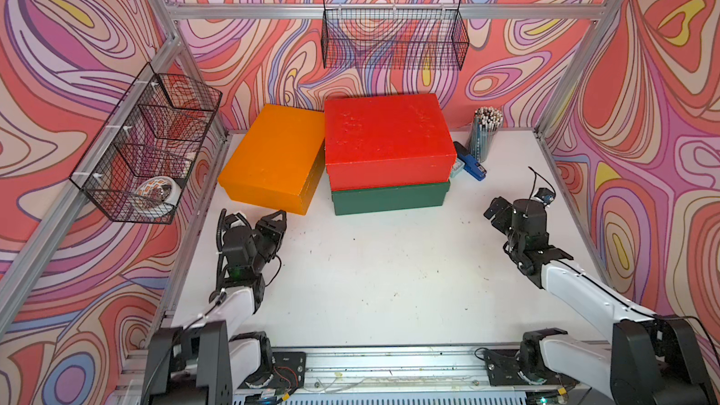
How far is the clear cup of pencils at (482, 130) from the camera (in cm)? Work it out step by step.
Endpoints: (472, 155), (492, 106)
Actual size ~ 16.9 cm
Size in pixels = sqrt((492 - 472)**2 + (155 - 106)**2) = 53 px
Focal length ~ 330 px
Distance from the camera = focal length * actual size / size in pixels = 330 * 16.9 / 53 = 105.2 cm
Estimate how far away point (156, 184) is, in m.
0.745
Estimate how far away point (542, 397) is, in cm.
72.8
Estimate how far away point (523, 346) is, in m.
0.681
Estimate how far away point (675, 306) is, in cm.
72.5
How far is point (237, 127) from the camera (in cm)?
124.8
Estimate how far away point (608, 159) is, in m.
0.920
